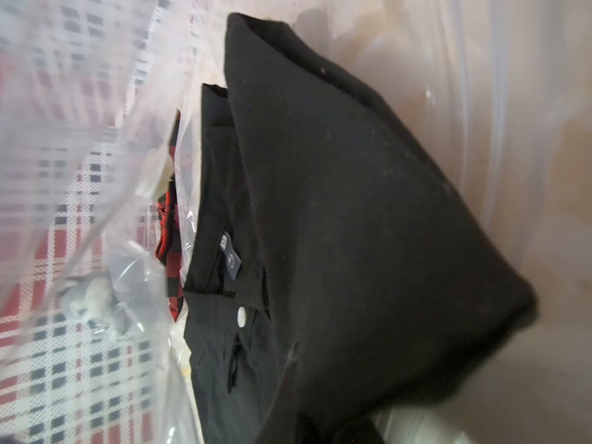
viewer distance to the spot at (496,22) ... 61 mm.
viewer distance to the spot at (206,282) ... 226 mm.
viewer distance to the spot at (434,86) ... 74 mm.
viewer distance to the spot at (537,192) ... 56 mm.
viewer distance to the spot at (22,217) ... 669 mm.
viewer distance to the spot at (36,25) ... 462 mm.
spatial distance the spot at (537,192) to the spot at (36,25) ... 721 mm.
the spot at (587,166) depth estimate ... 49 mm.
